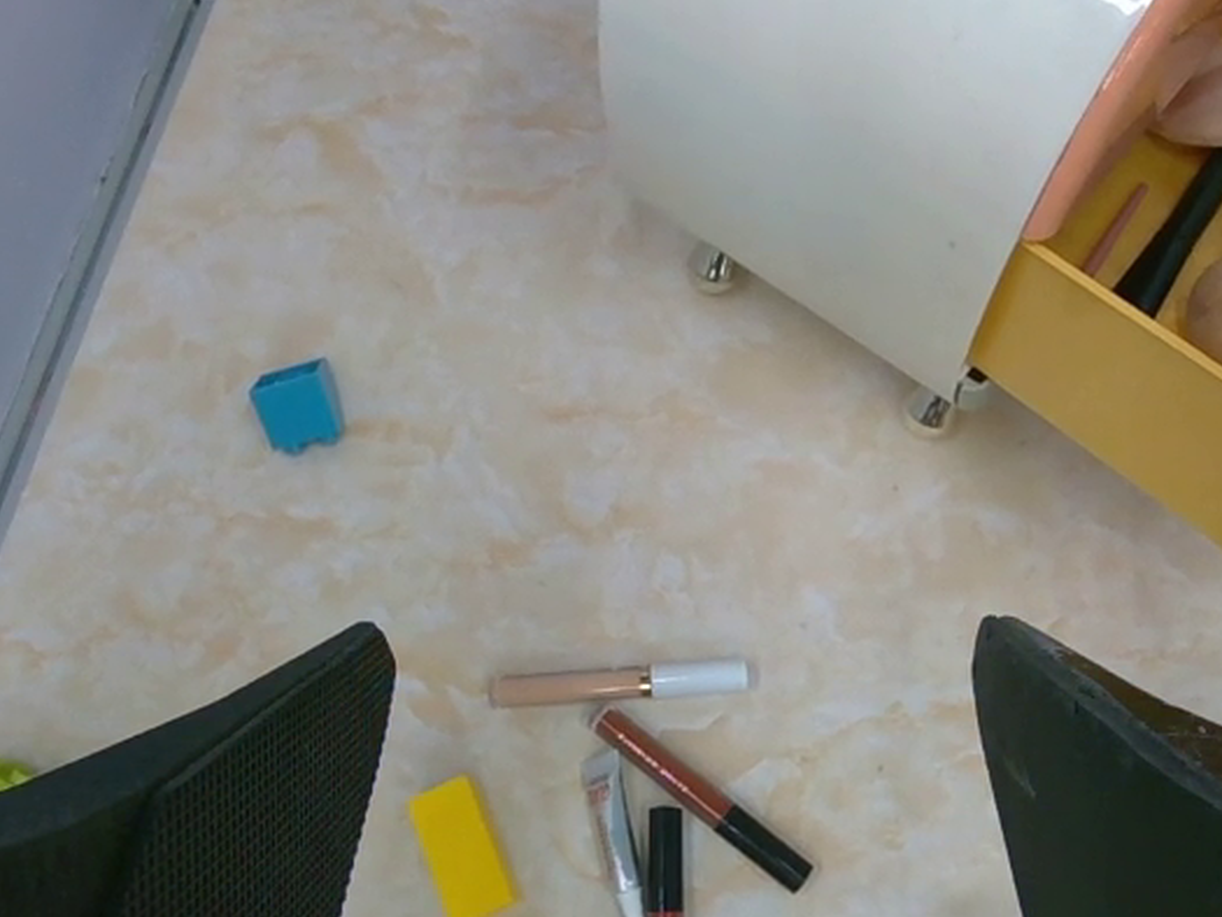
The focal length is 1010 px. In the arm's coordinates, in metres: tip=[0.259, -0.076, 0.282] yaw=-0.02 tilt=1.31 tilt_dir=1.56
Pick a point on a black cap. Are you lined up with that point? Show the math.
Black cap: at (662, 843)
Spot straight below the gripper: (683, 852)
Gap right in the image ≈ -0.008 m
Gap up in the image ≈ 0.004 m
Image right, in the arm's axes = (cos(yaw), sin(yaw)) = (cos(-0.02), sin(-0.02)) = (1.000, -0.020)
Image up, in the arm's axes = (-sin(yaw), cos(yaw)) = (0.020, 1.000)
Move = gap right · image right + gap up · image up = -0.008 · (1.000, -0.020) + 0.004 · (0.020, 1.000) = (-0.008, 0.004) m
New position = tip + move = (0.259, -0.076) + (-0.008, 0.004) = (0.251, -0.072) m
Distance to move = √((-0.008)² + 0.004²) = 0.009 m
Lined up (within 0.02 m)? 0.009 < 0.02, so yes
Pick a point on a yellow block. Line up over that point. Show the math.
Yellow block: at (450, 820)
Spot straight below the gripper: (683, 852)
Gap right in the image ≈ -0.087 m
Gap up in the image ≈ 0.009 m
Image right, in the arm's axes = (cos(yaw), sin(yaw)) = (cos(-0.02), sin(-0.02)) = (1.000, -0.020)
Image up, in the arm's axes = (-sin(yaw), cos(yaw)) = (0.020, 1.000)
Move = gap right · image right + gap up · image up = -0.087 · (1.000, -0.020) + 0.009 · (0.020, 1.000) = (-0.087, 0.011) m
New position = tip + move = (0.259, -0.076) + (-0.087, 0.011) = (0.172, -0.065) m
Distance to move = √((-0.087)² + 0.011²) = 0.088 m
Lined up before moving (within 0.02 m)? 0.088 ≥ 0.02, so no
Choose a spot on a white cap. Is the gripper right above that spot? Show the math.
White cap: at (718, 676)
Spot straight below the gripper: (683, 852)
Gap right in the image ≈ 0.014 m
Gap up in the image ≈ 0.068 m
Image right, in the arm's axes = (cos(yaw), sin(yaw)) = (cos(-0.02), sin(-0.02)) = (1.000, -0.020)
Image up, in the arm's axes = (-sin(yaw), cos(yaw)) = (0.020, 1.000)
Move = gap right · image right + gap up · image up = 0.014 · (1.000, -0.020) + 0.068 · (0.020, 1.000) = (0.015, 0.068) m
New position = tip + move = (0.259, -0.076) + (0.015, 0.068) = (0.274, -0.008) m
Distance to move = √(0.015² + 0.068²) = 0.070 m
Lined up (within 0.02 m)? 0.070 ≥ 0.02, so no
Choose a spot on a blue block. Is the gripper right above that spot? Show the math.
Blue block: at (299, 406)
Spot straight below the gripper: (683, 852)
Gap right in the image ≈ -0.173 m
Gap up in the image ≈ 0.187 m
Image right, in the arm's axes = (cos(yaw), sin(yaw)) = (cos(-0.02), sin(-0.02)) = (1.000, -0.020)
Image up, in the arm's axes = (-sin(yaw), cos(yaw)) = (0.020, 1.000)
Move = gap right · image right + gap up · image up = -0.173 · (1.000, -0.020) + 0.187 · (0.020, 1.000) = (-0.169, 0.190) m
New position = tip + move = (0.259, -0.076) + (-0.169, 0.190) = (0.090, 0.114) m
Distance to move = √((-0.169)² + 0.190²) = 0.254 m
Lined up (within 0.02 m)? 0.254 ≥ 0.02, so no
